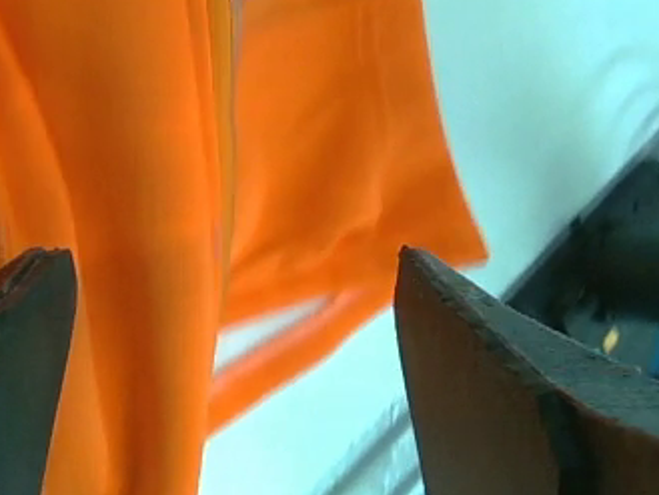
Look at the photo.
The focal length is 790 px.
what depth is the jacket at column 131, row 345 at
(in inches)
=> Roughly 7.8 in.
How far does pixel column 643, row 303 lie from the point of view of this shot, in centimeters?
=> Roughly 49.5 cm.
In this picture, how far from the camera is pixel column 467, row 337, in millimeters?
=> Roughly 108 mm.
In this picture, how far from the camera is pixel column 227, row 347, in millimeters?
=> Roughly 337 mm.
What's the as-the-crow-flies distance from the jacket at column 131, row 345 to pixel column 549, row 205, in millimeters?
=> Roughly 353 mm.
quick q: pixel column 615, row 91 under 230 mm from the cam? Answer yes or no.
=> No.
